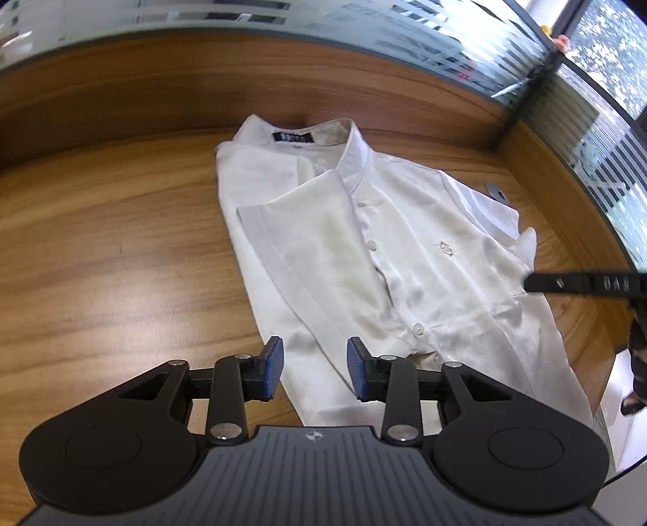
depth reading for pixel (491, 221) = 38.6 cm
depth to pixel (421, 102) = 42.7 cm
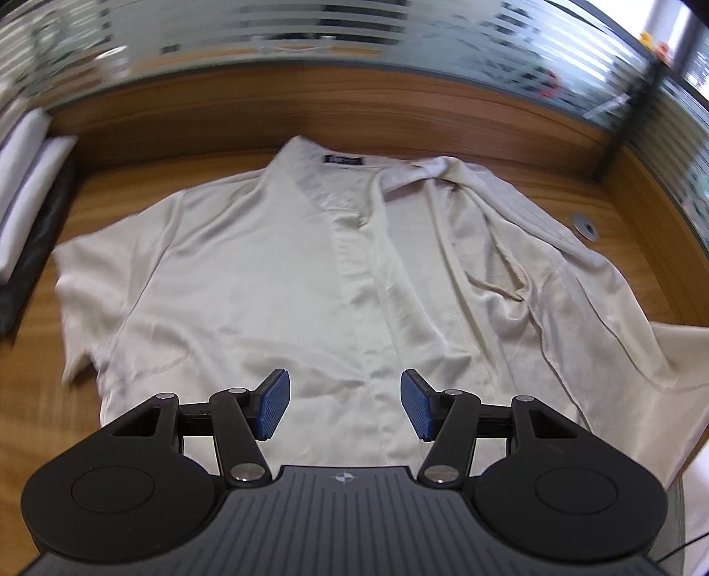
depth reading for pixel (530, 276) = 33.4 cm
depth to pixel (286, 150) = 38.5 cm
